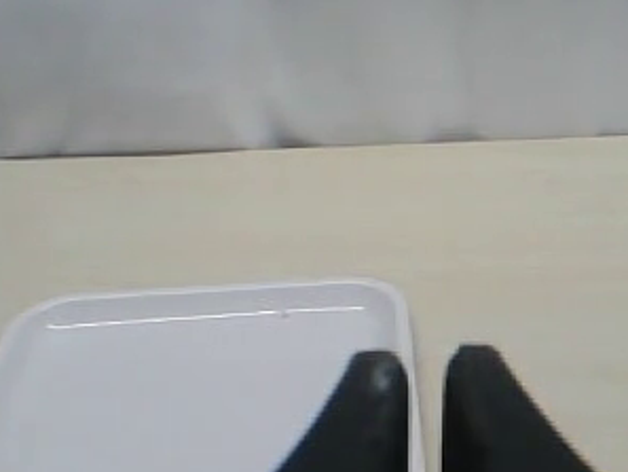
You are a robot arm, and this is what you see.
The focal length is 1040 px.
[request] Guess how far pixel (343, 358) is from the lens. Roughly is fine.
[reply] About 20 inches.
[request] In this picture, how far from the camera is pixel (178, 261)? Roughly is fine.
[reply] About 24 inches.
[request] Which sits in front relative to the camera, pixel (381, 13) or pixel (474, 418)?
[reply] Pixel (474, 418).
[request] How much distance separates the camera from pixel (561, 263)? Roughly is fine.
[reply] About 22 inches.
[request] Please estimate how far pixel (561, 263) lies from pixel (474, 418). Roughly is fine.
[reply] About 19 inches.
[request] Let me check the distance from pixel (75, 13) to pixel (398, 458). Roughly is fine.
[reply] About 25 inches.
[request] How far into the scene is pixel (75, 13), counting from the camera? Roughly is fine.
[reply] About 27 inches.
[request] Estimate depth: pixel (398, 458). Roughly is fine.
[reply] About 4 inches.
